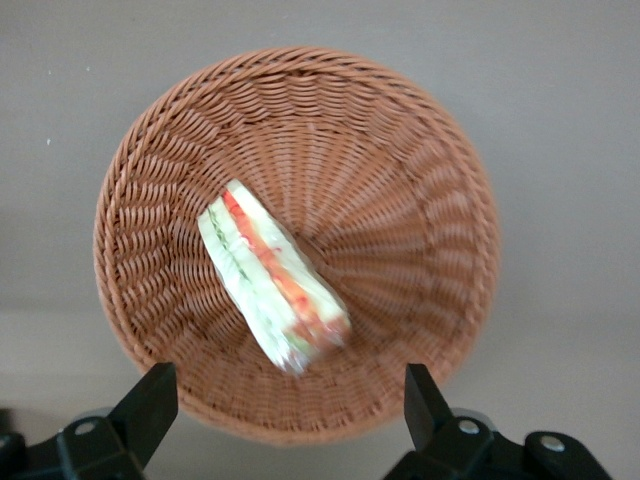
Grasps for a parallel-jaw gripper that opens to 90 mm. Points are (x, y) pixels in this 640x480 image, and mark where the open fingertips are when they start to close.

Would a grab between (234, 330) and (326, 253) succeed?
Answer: Yes

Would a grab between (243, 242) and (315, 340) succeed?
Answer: No

